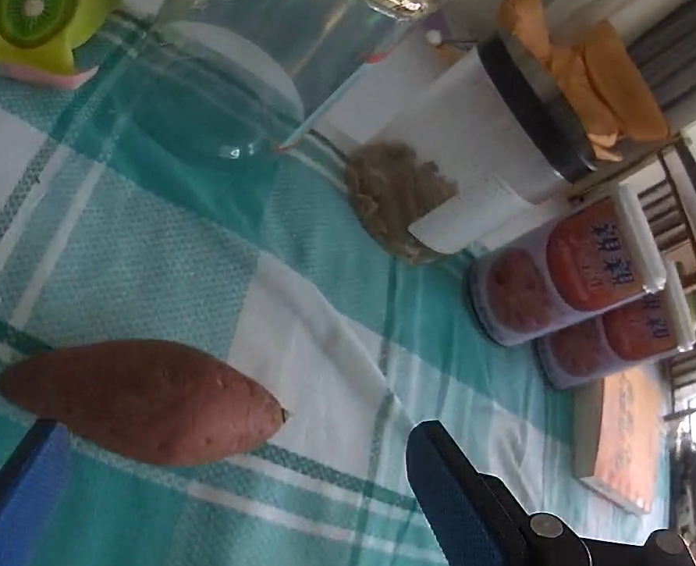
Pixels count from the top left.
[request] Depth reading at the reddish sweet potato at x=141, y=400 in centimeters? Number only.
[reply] 11.7
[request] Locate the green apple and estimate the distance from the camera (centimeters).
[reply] Not visible.
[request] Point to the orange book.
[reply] x=623, y=440
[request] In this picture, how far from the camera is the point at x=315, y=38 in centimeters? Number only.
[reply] 16.1
